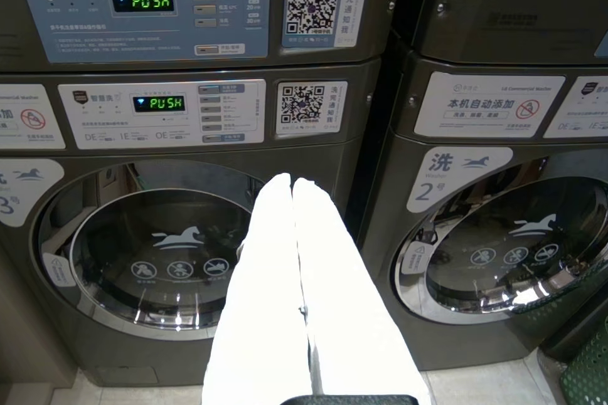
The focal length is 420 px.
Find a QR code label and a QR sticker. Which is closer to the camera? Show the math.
QR code label: pixel (313, 99), depth ≈ 60.1 cm
QR sticker: pixel (302, 15), depth ≈ 51.5 cm
Depths: 51.5 < 60.1
Answer: QR sticker
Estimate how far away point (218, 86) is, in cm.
56.5
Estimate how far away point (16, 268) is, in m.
0.876
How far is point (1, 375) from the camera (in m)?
1.162
